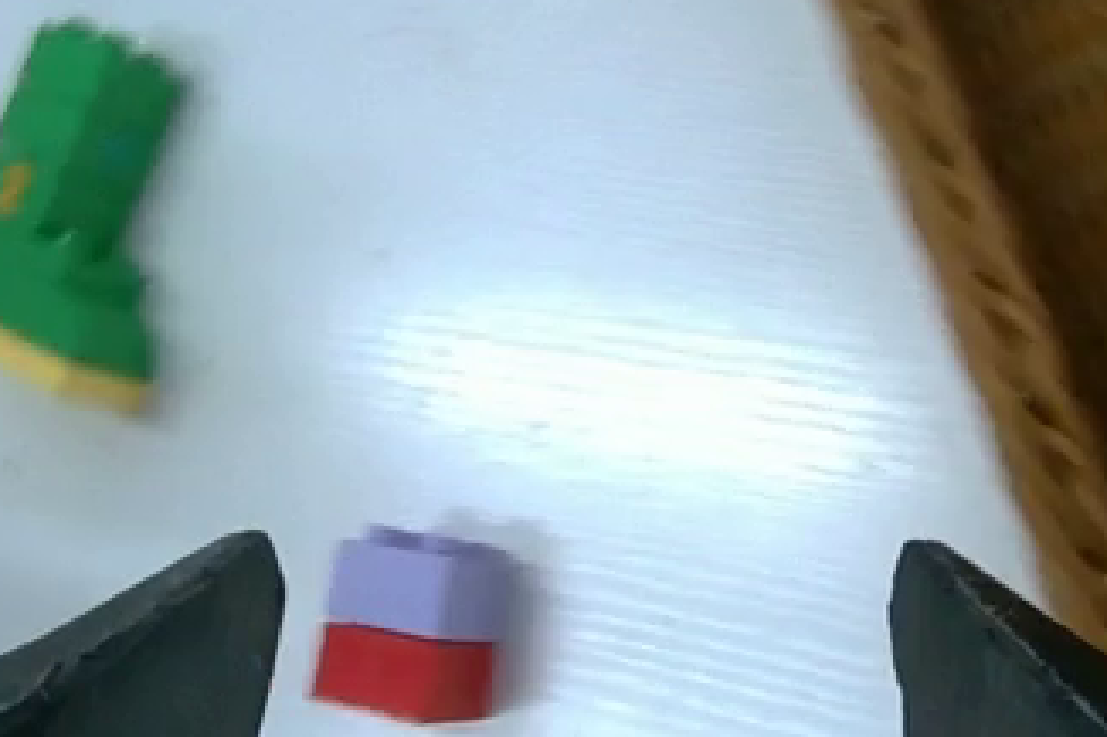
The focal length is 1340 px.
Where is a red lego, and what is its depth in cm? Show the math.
Location: (415, 680)
Edges: (316, 664), (491, 687)
Size in the image = sqrt((491 - 316)**2 + (687 - 664)**2) = 177 px
Real size ~ 4.2 cm
Distance from the camera = focal length * real size / size in the image = 1340 * 4.2 / 177 = 31.8 cm
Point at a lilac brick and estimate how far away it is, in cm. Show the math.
Location: (409, 582)
Edges: (335, 572), (510, 599)
Size in the image = sqrt((510 - 335)**2 + (599 - 572)**2) = 177 px
Real size ~ 4.2 cm
Distance from the camera = focal length * real size / size in the image = 1340 * 4.2 / 177 = 31.8 cm
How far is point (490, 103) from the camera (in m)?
0.357
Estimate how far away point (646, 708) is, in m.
0.313
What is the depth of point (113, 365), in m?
0.373
